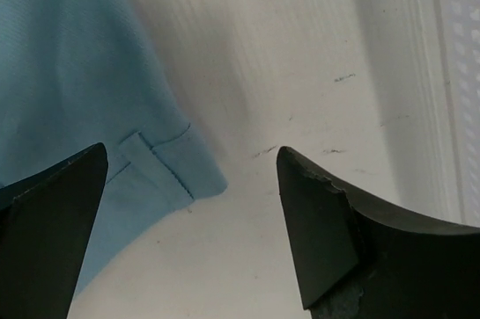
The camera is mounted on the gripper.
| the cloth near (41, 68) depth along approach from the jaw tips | 1.3in |
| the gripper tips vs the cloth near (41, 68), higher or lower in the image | lower |
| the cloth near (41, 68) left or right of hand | left |
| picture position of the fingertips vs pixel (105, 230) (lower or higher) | higher |
